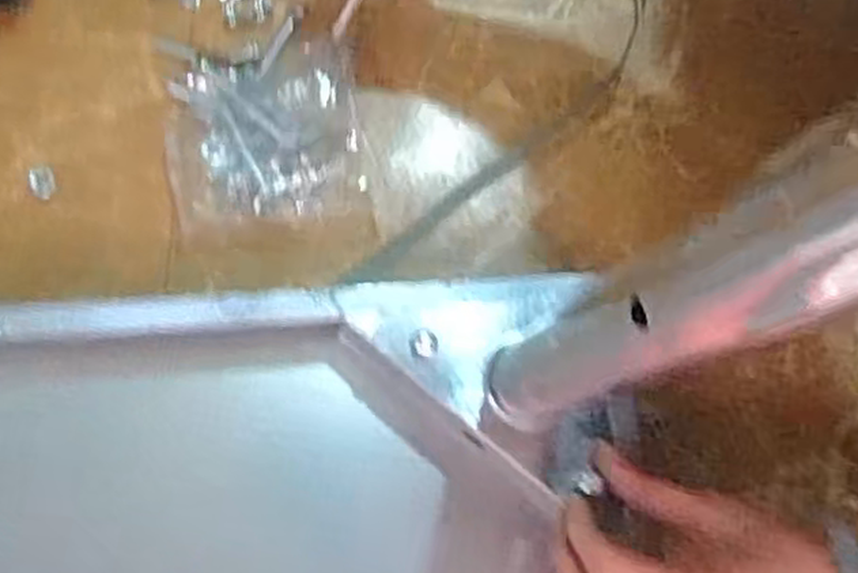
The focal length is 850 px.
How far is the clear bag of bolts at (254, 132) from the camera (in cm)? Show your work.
Edge pixels: (167, 135), (358, 133)
True span ≈ 10.5 cm
Span in pixels = √((358 − 167)² + (135 − 133)²) = 191 px
Distance from the camera = focal length × true span ÷ span in pixels = 850 × 10.5 ÷ 191 = 46.7 cm
